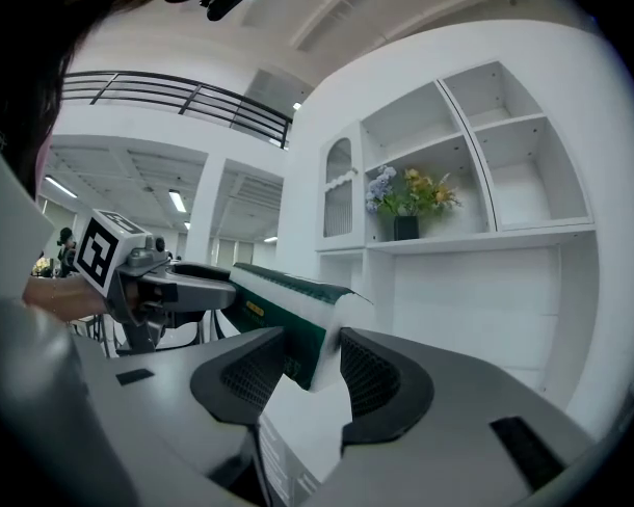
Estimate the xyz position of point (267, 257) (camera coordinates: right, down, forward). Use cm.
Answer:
(-201.6, 15.5, 624.6)

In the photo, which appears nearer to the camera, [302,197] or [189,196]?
[302,197]

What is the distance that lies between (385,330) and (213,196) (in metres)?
1.890

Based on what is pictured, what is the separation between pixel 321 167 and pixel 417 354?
0.941 m

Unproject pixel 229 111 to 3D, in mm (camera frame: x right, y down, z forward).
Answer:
(-1354, -2157, 1693)

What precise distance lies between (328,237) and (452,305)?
59.8cm

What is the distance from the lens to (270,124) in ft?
6.944

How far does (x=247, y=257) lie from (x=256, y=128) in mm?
5381

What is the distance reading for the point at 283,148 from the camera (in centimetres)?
220.9

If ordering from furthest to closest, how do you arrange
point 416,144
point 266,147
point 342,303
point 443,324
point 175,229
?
point 175,229
point 266,147
point 416,144
point 443,324
point 342,303

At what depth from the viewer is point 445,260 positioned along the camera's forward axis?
0.528 metres

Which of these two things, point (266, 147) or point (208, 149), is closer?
point (208, 149)

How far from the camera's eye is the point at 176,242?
5.113 metres

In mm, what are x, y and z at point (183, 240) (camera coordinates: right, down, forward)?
(-5477, -490, 5295)

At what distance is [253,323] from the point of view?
12.5 centimetres

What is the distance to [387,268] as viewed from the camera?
658 millimetres

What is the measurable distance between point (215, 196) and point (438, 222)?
1.902 metres

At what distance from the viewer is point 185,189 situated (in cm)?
241.9

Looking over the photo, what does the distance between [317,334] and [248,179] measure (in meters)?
2.594

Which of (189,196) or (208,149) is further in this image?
(189,196)

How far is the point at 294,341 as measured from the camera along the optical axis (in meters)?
0.104

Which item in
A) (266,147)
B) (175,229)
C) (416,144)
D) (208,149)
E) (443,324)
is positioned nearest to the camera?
(443,324)

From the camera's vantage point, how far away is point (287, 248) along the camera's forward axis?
1660 mm
